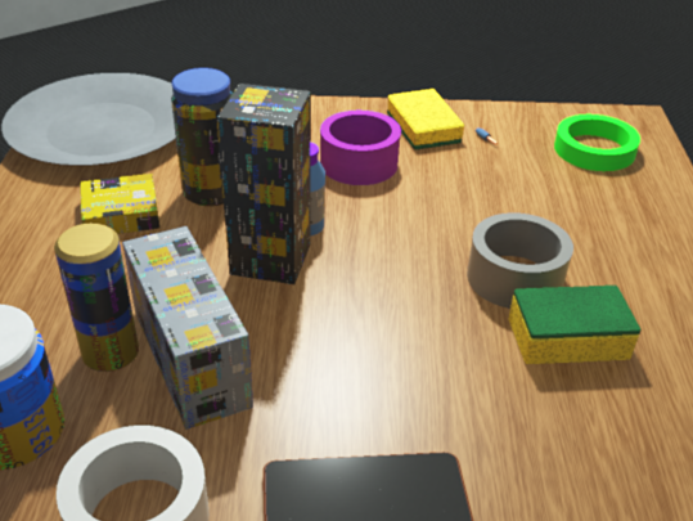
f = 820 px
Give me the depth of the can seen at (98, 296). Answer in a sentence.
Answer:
The can seen at (98, 296) sits about 68.3 centimeters away.
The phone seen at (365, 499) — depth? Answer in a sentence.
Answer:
It's 63.3 centimeters away.
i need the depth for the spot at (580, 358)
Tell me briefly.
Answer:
Looks like 76.7 centimeters.
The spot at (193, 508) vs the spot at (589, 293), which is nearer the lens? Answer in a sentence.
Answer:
Pretty sure it's the spot at (193, 508).
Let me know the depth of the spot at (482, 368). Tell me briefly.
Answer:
Roughly 76.2 centimeters from the viewpoint.
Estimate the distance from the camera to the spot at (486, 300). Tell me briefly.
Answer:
83.8 centimeters from the camera.
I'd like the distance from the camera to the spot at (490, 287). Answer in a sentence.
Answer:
I'd estimate 82.6 centimeters.
